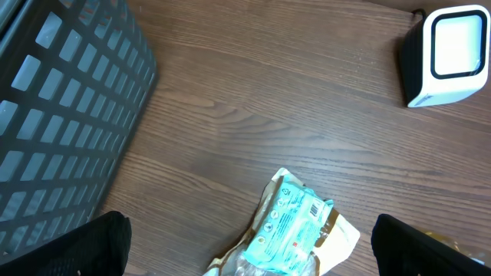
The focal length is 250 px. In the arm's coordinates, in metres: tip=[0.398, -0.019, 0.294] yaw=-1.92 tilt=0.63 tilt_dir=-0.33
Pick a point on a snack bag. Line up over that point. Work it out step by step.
Snack bag: pixel (295, 225)
Spot straight below the gripper: (248, 193)
Error right in the image ≈ 0.065 m
Error up in the image ≈ -0.040 m
Image right, in the arm's axes = (cos(yaw), sin(yaw)) = (cos(-1.92), sin(-1.92)) = (-0.342, -0.940)
Image up, in the arm's axes = (-sin(yaw), cos(yaw)) = (0.940, -0.342)
Move = error right · image right + error up · image up = 0.065 · (-0.342, -0.940) + (-0.040) · (0.940, -0.342) = (-0.060, -0.047) m
Target = tip + move = (0.398, -0.019) + (-0.060, -0.047) = (0.338, -0.066) m
Length of the move = √((-0.060)² + (-0.047)²) = 0.076 m
Already lined up (within 0.02 m)? 0.076 ≥ 0.02, so no
